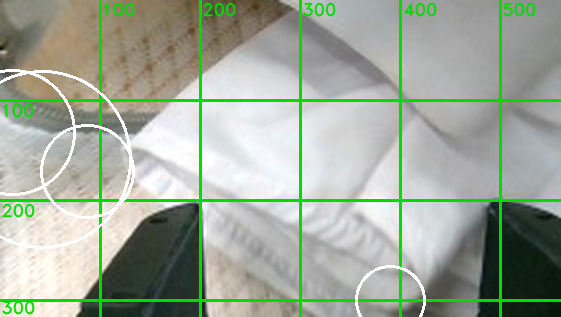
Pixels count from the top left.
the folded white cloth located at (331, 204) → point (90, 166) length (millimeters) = 58
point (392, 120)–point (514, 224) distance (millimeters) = 37
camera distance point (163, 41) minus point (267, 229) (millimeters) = 53
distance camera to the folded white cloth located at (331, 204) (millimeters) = 99
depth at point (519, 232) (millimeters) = 79
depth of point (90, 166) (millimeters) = 125
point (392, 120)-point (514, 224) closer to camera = point (514, 224)
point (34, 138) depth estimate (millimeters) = 135
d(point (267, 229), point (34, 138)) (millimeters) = 70
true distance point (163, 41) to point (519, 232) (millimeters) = 107
